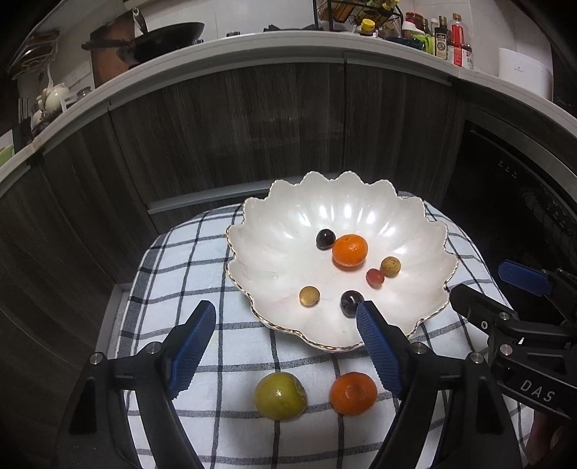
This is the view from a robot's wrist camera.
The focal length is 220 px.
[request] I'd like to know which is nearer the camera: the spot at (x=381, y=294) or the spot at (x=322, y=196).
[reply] The spot at (x=381, y=294).
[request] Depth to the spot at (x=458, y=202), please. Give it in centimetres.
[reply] About 55.8 cm.
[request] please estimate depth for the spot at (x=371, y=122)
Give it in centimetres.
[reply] About 48.3 cm.
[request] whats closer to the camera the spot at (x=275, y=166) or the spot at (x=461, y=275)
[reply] The spot at (x=461, y=275).
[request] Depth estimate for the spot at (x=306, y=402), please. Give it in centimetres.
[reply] About 17.9 cm.
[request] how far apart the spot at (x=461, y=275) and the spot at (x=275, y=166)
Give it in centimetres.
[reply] About 48.8 cm.
